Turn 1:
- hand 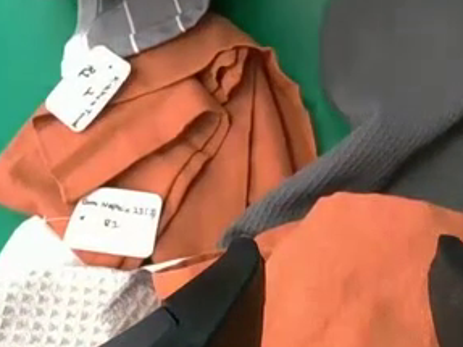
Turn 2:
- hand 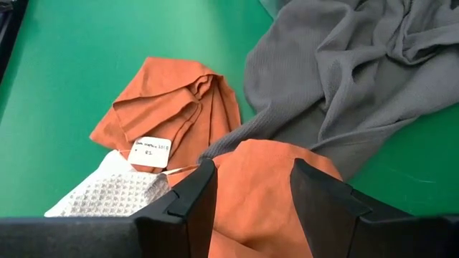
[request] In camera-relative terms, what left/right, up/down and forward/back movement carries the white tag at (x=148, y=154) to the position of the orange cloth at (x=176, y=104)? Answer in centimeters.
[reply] 3.1 centimeters right, 6.3 centimeters up, 1.1 centimeters forward.
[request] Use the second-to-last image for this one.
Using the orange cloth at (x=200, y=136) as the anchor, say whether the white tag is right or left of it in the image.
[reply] Left.
